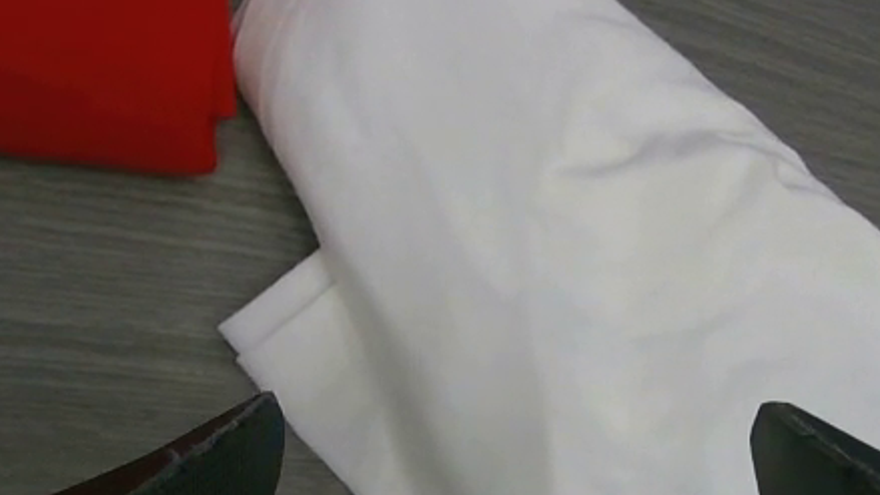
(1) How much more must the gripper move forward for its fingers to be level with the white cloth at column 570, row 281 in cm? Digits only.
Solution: 9.5
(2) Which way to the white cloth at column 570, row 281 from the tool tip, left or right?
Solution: right
